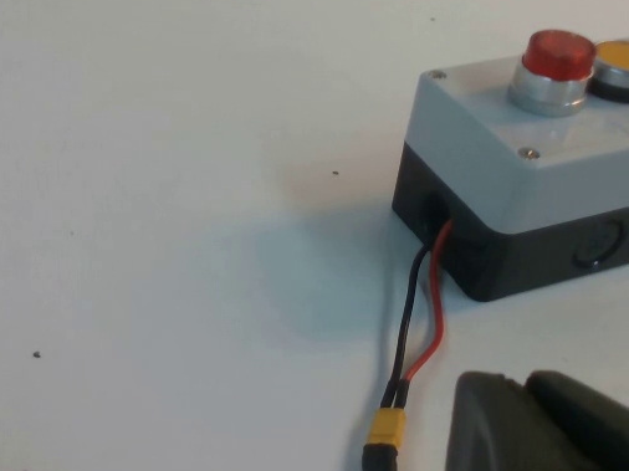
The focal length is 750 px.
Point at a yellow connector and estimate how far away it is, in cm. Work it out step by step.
Position in the image: (385, 431)
Opposite edges: (372, 423), (403, 430)
Span in pixels = √((403 - 372)² + (430 - 423)²) = 32 px
Actual span ≈ 1.0 cm
Distance = focal length × actual span / span in pixels = 750 × 1.0 / 32 = 23.4 cm
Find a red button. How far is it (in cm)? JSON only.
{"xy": [556, 59], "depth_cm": 26.7}
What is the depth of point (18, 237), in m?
0.34
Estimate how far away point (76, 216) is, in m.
0.34
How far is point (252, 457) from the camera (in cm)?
25.3
